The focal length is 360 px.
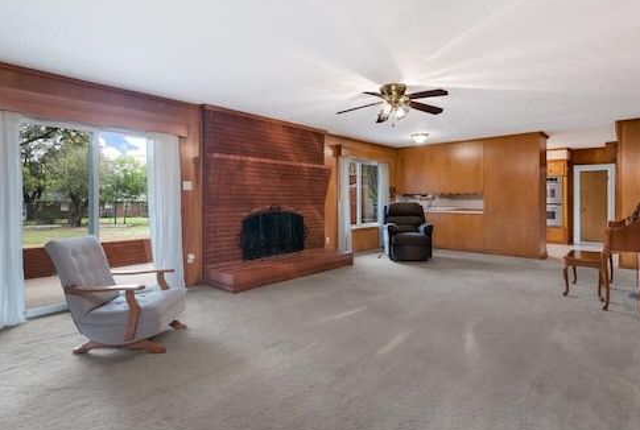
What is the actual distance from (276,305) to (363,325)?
3.51 feet

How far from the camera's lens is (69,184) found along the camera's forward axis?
394cm

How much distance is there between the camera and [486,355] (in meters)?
2.83

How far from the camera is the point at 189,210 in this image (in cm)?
479

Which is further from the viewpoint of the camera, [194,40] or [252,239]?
[252,239]

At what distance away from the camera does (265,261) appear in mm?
5405

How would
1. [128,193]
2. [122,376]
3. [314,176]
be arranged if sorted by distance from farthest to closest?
[314,176], [128,193], [122,376]

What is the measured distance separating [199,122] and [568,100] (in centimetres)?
484

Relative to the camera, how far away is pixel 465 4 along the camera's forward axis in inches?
89.2

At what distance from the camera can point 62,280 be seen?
2.81 metres

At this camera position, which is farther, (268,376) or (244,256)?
(244,256)

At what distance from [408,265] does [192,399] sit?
473cm

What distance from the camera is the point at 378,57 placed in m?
3.12

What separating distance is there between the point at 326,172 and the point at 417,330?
3836 millimetres

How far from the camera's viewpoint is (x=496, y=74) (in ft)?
11.8

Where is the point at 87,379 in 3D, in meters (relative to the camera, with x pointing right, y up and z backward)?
(-1.55, -1.09, -2.47)

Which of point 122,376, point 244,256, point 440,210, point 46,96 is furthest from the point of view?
point 440,210

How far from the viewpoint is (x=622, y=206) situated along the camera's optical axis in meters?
6.10

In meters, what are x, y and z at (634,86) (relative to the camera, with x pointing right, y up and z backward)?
(3.53, 1.46, -4.07)

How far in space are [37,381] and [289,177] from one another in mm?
4202

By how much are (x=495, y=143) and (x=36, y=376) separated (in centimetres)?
782

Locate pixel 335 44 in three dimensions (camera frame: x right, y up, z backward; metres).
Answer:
(0.13, 1.39, -2.88)
